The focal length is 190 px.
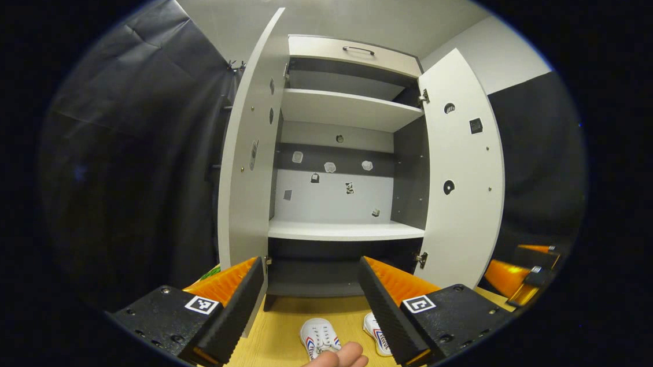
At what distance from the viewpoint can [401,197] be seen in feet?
2.330

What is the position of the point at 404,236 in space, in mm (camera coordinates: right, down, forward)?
(228, 175, 484)

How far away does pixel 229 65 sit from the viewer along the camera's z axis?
825mm

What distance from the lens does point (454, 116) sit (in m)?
0.384

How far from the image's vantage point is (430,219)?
0.487 meters

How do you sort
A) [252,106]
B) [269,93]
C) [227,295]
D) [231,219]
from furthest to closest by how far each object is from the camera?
[269,93] → [252,106] → [231,219] → [227,295]

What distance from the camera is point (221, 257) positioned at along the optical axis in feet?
0.561

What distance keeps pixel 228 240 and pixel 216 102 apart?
1.017 meters

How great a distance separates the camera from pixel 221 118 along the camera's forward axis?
0.866 metres

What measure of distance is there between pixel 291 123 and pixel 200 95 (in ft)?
1.708

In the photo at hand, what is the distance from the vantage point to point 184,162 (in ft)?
2.146

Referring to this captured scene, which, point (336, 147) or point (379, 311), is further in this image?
point (336, 147)

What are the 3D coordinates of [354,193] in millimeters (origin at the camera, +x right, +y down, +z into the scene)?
(119, 51, 783)

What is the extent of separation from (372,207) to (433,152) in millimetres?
394

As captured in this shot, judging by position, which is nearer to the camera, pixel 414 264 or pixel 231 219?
pixel 231 219

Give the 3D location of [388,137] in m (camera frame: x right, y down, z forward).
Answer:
(0.296, -0.240, 0.808)

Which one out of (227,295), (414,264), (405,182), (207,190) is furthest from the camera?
(207,190)

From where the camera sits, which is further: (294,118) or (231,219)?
(294,118)

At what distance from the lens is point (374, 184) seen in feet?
2.611

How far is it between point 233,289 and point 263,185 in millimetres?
283

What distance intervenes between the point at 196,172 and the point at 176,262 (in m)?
0.512

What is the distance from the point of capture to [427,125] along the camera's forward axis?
20.78 inches

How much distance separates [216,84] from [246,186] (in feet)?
3.182
